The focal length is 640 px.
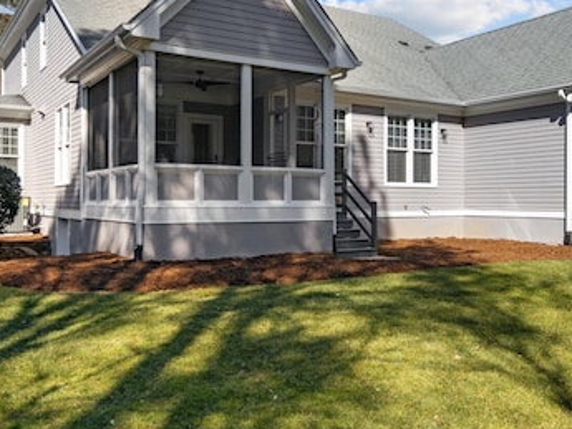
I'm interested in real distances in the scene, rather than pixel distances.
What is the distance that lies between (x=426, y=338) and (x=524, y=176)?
1103cm

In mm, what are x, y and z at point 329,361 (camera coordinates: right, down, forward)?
(394, 1307, 5809)

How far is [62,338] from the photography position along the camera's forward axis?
6643 mm

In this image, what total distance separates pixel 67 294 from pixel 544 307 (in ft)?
19.5

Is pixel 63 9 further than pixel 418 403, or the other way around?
pixel 63 9

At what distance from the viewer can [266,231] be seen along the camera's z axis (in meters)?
12.0

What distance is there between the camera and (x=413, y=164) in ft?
55.8

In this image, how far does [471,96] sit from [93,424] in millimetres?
14851

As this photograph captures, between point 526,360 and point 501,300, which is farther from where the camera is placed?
point 501,300

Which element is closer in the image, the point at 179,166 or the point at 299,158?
the point at 179,166

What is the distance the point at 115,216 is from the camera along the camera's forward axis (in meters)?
12.0

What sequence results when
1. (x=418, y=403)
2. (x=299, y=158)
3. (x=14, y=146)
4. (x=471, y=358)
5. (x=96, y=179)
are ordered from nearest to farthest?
(x=418, y=403)
(x=471, y=358)
(x=96, y=179)
(x=299, y=158)
(x=14, y=146)

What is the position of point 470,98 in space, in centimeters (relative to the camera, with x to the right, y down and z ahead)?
(511, -321, 1724)

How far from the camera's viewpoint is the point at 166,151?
1570 centimetres

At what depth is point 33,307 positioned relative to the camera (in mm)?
7776

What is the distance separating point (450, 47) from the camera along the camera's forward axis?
20.9 m

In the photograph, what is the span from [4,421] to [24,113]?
15528mm

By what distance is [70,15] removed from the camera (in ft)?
49.5

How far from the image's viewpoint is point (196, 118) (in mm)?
16107

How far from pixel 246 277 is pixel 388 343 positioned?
3.76 meters

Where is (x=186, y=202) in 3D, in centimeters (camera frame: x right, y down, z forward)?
(-169, -21, 1121)

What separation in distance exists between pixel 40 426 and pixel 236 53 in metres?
8.08

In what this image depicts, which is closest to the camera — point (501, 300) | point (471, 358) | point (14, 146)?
point (471, 358)
